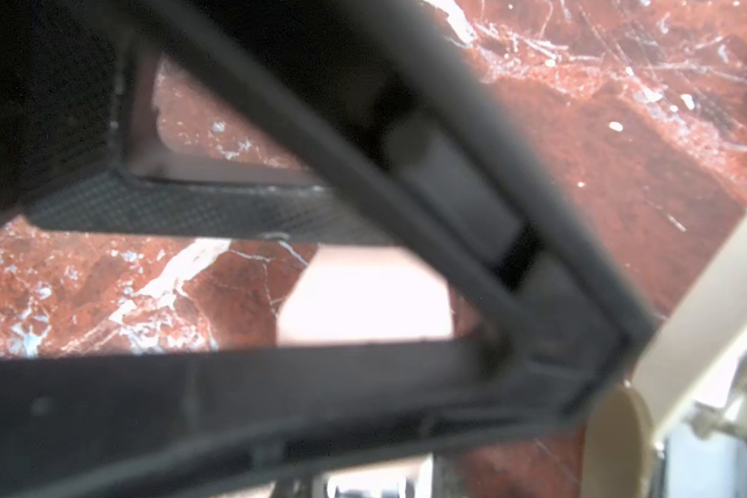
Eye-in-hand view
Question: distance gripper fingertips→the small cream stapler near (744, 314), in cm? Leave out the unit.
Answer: 7.8

